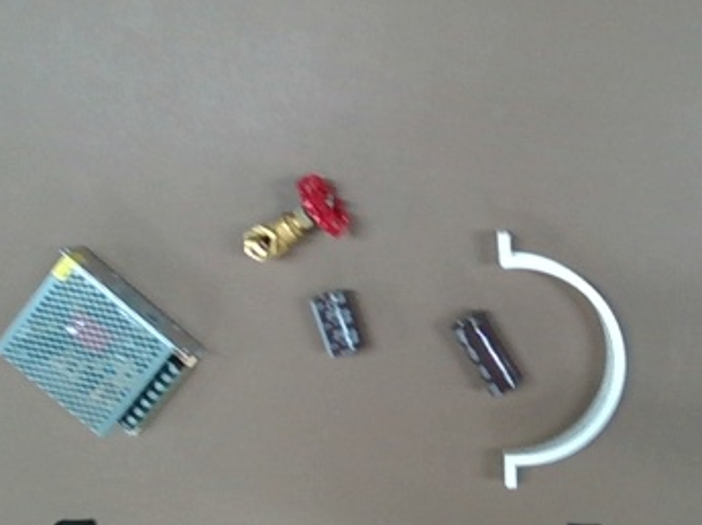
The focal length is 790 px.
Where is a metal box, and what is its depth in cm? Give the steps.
Position in the image: (86, 340)
Endpoints: (35, 294), (163, 401)
Size in pixels = √((163 - 35)² + (401 - 294)²) = 167 px
Actual size ≈ 12.9 cm
Distance = focal length × actual size / size in pixels = 790 × 12.9 / 167 = 61.0 cm
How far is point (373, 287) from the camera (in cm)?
62.2
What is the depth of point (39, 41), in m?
0.62
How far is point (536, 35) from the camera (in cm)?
58.8
